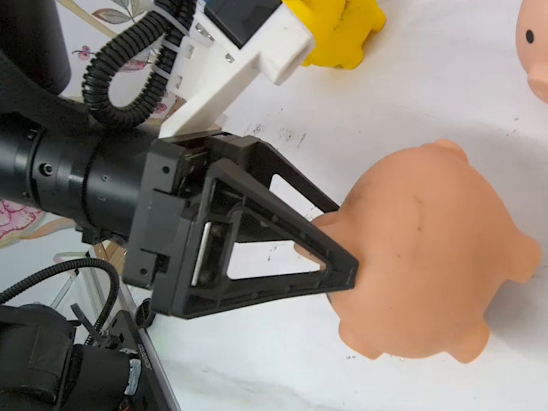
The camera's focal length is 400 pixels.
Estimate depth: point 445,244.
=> 174 millimeters
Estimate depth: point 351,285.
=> 187 millimeters
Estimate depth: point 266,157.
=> 260 millimeters
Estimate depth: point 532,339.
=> 211 millimeters
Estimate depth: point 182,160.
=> 184 millimeters
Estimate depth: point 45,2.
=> 187 millimeters
